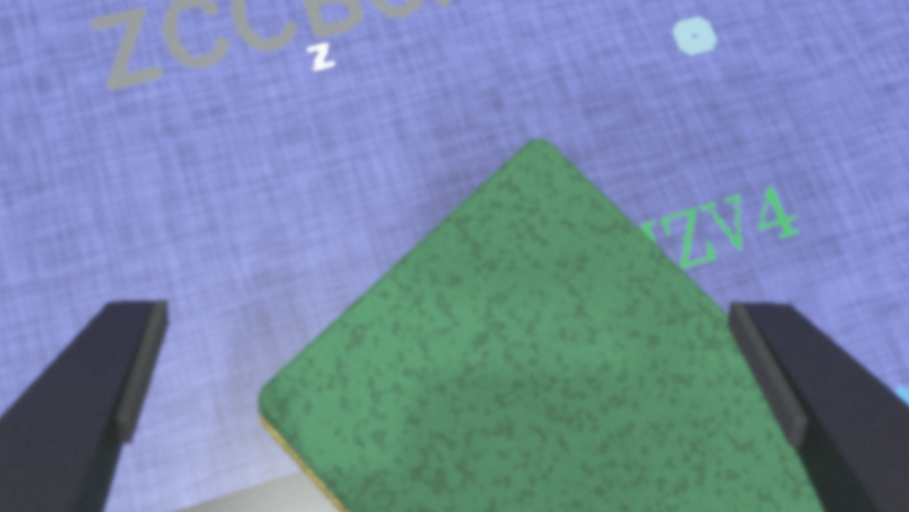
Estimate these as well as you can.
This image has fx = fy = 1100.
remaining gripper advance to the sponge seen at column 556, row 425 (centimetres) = 2.4
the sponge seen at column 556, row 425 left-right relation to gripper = right
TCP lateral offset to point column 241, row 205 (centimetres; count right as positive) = -3.8
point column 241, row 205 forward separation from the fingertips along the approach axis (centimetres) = 7.0
